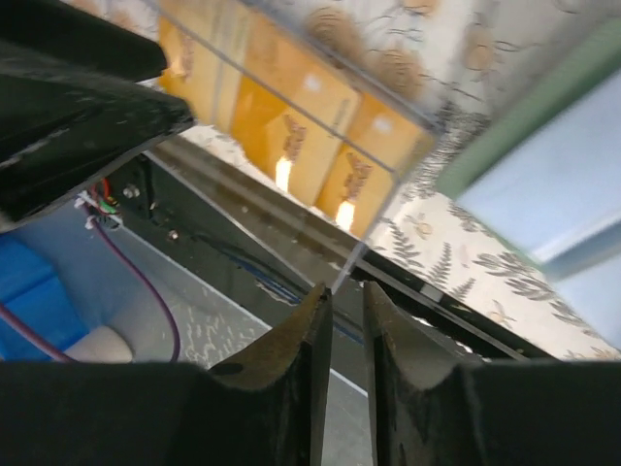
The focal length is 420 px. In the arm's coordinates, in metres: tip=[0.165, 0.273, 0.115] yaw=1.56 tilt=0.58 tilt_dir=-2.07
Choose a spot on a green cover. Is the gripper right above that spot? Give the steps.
Green cover: pixel (615, 48)
Where the gripper would land: (441, 180)
Offset right in the picture ≈ 0.058 m
Offset up in the picture ≈ 0.069 m
Picture right, in the arm's axes = (cos(yaw), sin(yaw)) = (cos(1.56), sin(1.56)) = (0.011, 1.000)
Picture up, in the arm's axes = (-sin(yaw), cos(yaw)) = (-1.000, 0.011)
Move = offset right · picture right + offset up · picture up = 0.058 · (0.011, 1.000) + 0.069 · (-1.000, 0.011) = (-0.068, 0.059) m
New position = tip + move = (0.165, 0.273) + (-0.068, 0.059) = (0.097, 0.332) m
Distance to move = √((-0.068)² + 0.059²) = 0.090 m
Lined up (within 0.02 m)? 0.090 ≥ 0.02, so no
